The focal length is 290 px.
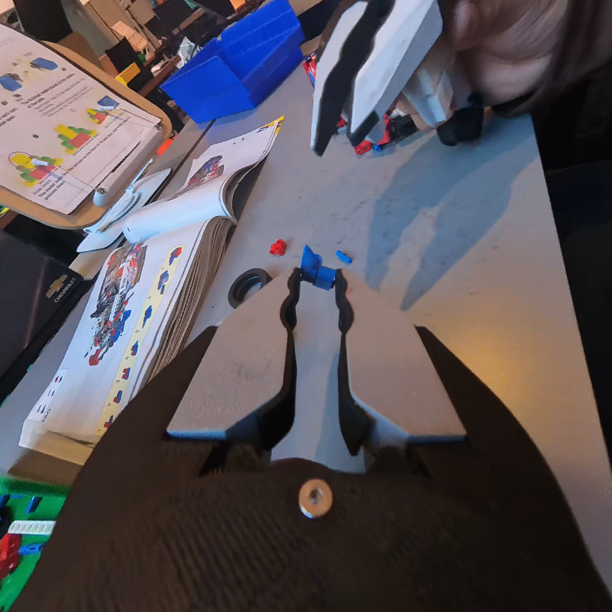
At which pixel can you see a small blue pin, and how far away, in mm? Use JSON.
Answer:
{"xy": [343, 256], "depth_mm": 229}

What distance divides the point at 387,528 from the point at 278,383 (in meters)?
0.039

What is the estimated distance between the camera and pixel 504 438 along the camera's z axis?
0.062 metres

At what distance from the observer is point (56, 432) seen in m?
0.284

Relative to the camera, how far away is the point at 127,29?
4719 millimetres

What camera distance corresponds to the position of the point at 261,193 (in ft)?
1.212

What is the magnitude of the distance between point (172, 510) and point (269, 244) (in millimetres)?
267

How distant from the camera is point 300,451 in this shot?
0.169 m

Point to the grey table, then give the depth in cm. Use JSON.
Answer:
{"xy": [458, 325], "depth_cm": 16.1}

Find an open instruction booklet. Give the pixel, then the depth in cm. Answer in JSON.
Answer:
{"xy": [154, 318], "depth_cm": 27.5}

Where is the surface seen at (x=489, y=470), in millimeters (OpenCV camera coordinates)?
(37, 33, 57)

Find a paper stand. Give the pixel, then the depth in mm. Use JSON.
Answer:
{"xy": [50, 122], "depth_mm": 471}

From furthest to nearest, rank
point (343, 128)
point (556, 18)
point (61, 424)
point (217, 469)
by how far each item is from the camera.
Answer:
point (343, 128)
point (61, 424)
point (556, 18)
point (217, 469)

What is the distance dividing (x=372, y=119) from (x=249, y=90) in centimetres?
56.0

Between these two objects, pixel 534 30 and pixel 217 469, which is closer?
pixel 217 469

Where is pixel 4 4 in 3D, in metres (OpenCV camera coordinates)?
(-4.609, -4.644, 4.482)

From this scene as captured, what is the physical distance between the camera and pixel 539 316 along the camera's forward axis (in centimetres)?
14.3

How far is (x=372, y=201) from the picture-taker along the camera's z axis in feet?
0.836

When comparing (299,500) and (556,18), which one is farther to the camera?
(556,18)

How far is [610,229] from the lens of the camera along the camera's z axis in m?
0.227

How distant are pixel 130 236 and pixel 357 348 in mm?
445
